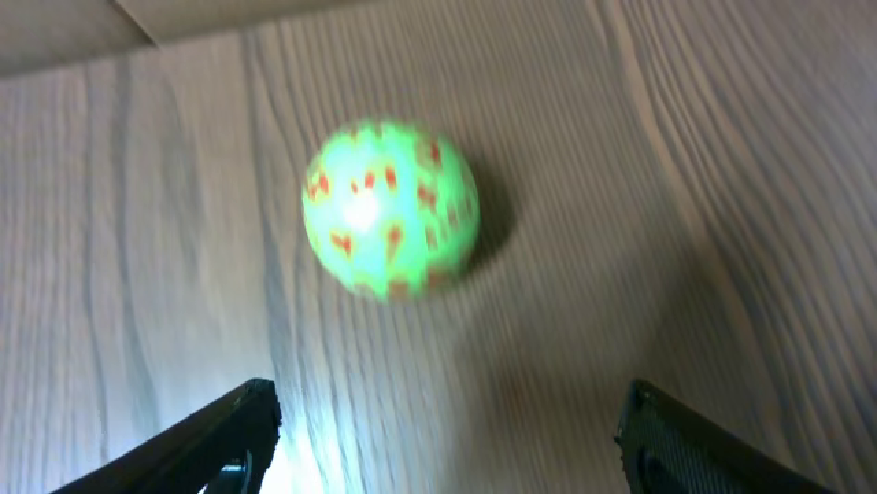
The green ball is approximately 6.1 cm in width.
From the lens, the green ball is about 14.2 cm away.
